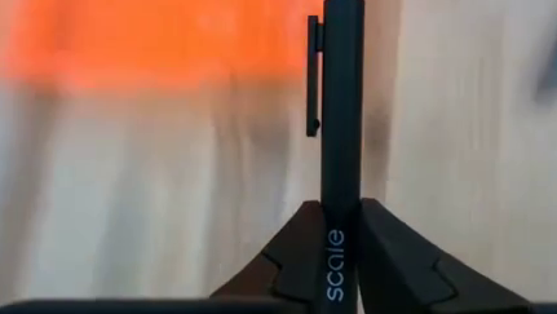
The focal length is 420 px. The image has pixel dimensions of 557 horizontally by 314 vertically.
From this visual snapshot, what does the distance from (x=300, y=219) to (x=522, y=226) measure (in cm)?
11.7

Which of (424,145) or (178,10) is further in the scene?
(178,10)

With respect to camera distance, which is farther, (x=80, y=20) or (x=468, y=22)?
(x=80, y=20)

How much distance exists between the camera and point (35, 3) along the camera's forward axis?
256 mm

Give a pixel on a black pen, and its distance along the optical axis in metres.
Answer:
(340, 106), 0.099 metres

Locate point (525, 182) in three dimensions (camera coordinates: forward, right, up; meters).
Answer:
(0.165, 0.101, -0.011)

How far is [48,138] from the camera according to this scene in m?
0.242

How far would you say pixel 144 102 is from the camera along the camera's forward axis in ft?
0.748

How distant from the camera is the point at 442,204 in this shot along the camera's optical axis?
0.173 metres

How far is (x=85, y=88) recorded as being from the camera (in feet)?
0.790

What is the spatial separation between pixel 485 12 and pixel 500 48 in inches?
0.76

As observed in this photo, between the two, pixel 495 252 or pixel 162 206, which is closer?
pixel 495 252

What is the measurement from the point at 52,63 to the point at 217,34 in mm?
102

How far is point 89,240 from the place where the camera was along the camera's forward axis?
21.9 cm

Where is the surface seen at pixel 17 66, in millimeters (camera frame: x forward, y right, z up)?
(253, -153, 53)

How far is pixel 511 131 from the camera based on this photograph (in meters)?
0.171

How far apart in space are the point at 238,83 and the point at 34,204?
0.130 m

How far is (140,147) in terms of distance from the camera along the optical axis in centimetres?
22.2
